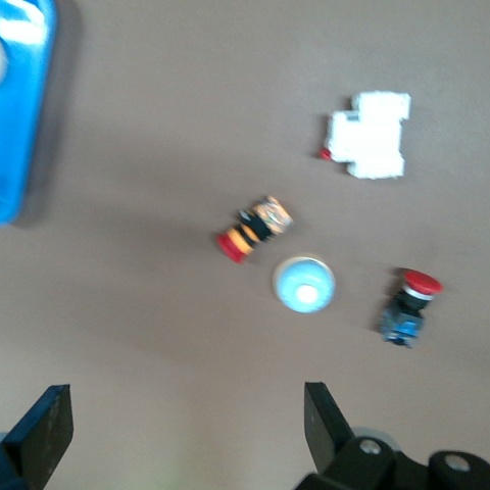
Is the light blue dome bell @ (303, 281) small enough across to fit a 0.03 meters opening?
a. No b. Yes
Answer: a
What's the depth to the light blue dome bell @ (303, 281)?
a. 0.204 meters b. 0.417 meters c. 0.856 meters d. 0.099 meters
Answer: b
